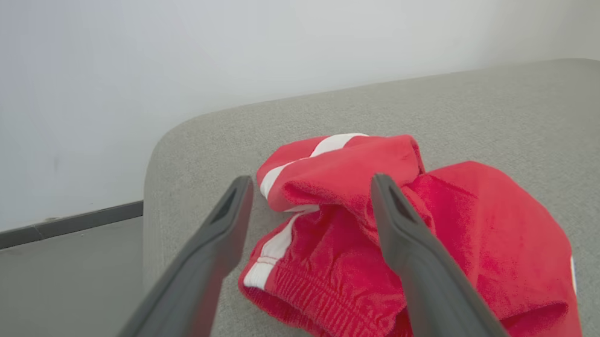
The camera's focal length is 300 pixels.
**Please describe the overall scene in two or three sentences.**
A crumpled red garment with white stripes and a ribbed edge lies on a grey surface with a rounded corner. Two dark gripper fingers extend into view from the bottom of the photo. A plain pale wall stands in the background, with a grey floor and a dark baseboard visible at the left.

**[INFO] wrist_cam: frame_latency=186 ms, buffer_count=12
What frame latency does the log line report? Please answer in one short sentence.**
The reported frame latency is 186 ms.

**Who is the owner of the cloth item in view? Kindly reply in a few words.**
The photo cannot show that.

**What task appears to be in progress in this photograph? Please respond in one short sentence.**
The gripper appears to be reaching down to handle the crumpled fabric item.

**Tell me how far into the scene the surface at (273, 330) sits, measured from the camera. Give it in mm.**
It's about 195 millimetres away.

